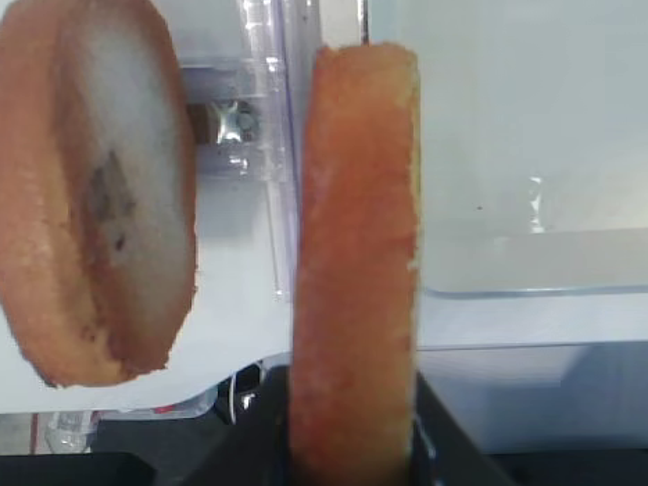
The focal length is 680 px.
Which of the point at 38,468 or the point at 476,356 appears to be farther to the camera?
the point at 476,356

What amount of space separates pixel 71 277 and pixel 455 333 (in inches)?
6.14

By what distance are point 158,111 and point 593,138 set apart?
131mm

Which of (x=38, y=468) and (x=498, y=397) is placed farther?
(x=498, y=397)

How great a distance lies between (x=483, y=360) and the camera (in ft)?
1.672

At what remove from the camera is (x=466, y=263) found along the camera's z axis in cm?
21.9

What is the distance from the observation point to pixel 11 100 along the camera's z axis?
119mm

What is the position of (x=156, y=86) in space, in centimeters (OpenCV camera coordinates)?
(-4.1, -3.9, 16.9)

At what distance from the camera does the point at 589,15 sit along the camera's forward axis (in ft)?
0.636

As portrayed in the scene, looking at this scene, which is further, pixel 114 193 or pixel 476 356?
pixel 476 356

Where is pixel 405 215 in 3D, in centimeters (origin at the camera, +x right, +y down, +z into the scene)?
(1.0, -0.3, 8.4)

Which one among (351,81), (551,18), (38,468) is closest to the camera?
(351,81)

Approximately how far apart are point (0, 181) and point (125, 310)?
3.7cm

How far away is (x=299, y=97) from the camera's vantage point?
20.6cm

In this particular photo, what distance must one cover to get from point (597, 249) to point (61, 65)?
0.169m

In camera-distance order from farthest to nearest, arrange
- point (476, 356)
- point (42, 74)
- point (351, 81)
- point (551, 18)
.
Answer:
point (476, 356) → point (551, 18) → point (42, 74) → point (351, 81)

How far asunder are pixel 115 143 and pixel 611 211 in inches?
6.23

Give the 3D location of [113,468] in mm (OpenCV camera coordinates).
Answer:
(-88, 94, 289)

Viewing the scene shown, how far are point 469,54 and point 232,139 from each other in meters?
0.076

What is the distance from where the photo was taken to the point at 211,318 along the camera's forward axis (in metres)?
0.247

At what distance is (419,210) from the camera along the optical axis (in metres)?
0.087

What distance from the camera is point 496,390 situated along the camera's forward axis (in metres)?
0.521

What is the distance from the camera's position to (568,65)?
20.0 cm
